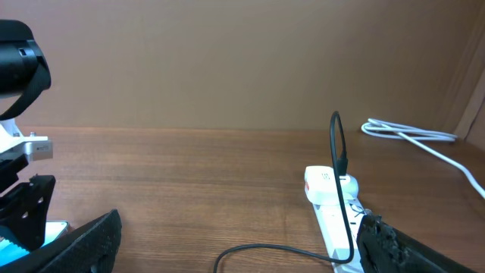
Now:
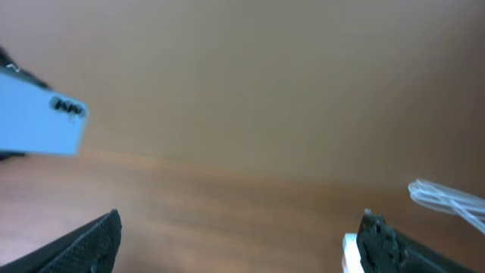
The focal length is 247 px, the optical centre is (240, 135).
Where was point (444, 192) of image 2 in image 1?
[392, 126]
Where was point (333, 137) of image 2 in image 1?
[287, 82]
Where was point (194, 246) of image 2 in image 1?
[145, 198]
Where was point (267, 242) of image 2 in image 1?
[227, 185]
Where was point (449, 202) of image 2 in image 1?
[398, 134]
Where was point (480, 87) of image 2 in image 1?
[415, 17]
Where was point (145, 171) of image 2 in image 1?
[86, 139]
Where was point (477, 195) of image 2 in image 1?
[419, 126]
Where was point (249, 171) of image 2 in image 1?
[205, 129]
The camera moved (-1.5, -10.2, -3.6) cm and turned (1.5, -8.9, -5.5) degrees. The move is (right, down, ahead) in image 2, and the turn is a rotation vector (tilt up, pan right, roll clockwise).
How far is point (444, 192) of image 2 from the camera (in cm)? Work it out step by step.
Match in image 1: (392, 126)
Lens distortion: small
Without the rotation = (392, 126) rotated by (-1.5, 8.9, 5.5) degrees = (451, 150)
Parallax in y = 150 - 192 = -42 px
Pixels from centre = 150 - 135 = 15 px
Depth = (focal length * move down - pixels from centre * move ahead) / parallax = (247 * (-10.2) - 15 * (-3.6)) / (-42) = (-2519.4 - (-54)) / (-42) = -2465.4 / (-42) = 58.7 cm
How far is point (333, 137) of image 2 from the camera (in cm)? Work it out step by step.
Match in image 1: (287, 82)
Lens distortion: small
Without the rotation = (287, 82) rotated by (-1.5, 8.9, 5.5) degrees = (333, 93)
Parallax in y = 93 - 137 = -44 px
Pixels from centre = 93 - 135 = -42 px
Depth = (focal length * move down - pixels from centre * move ahead) / parallax = (247 * (-10.2) - (-42) * (-3.6)) / (-44) = (-2519.4 - 151.2) / (-44) = -2670.6 / (-44) = 60.7 cm
